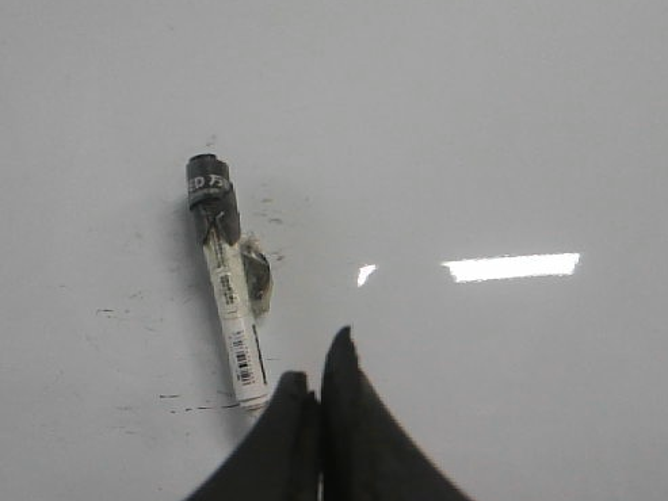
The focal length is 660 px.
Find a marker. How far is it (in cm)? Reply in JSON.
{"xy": [209, 187], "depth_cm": 29.6}
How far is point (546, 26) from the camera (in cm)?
33.8
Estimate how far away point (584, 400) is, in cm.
32.2
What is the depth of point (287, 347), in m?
0.32
